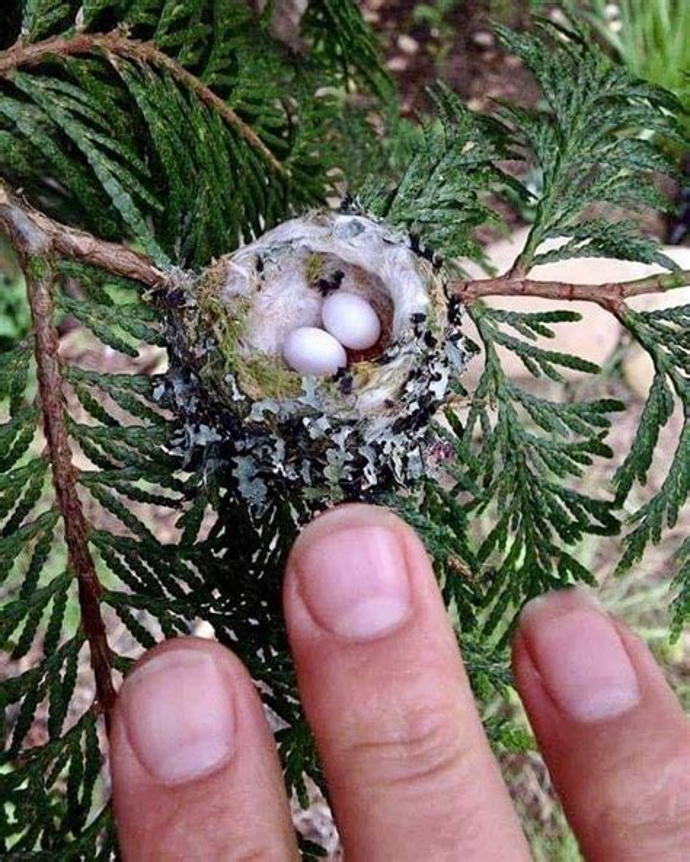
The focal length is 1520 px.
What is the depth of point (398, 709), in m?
0.20
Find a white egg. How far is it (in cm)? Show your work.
Pixel: (313, 351)
Edges: (286, 342), (347, 363)
Apparent size = sqrt((347 - 286)^2 + (363 - 342)^2) = 65 px
Real size: about 1.1 cm
Distance from the camera = focal length * real size / apparent size = 1520 * 1.1 / 65 = 25.7 cm
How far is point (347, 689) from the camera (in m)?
0.20
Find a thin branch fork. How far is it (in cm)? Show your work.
Pixel: (66, 472)
Edges: (31, 258), (105, 712)
Apparent size = sqrt((105 - 31)^2 + (712 - 258)^2) = 460 px
Real size: about 6.9 cm
Distance from the camera = focal length * real size / apparent size = 1520 * 6.9 / 460 = 22.8 cm
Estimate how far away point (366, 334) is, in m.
0.26
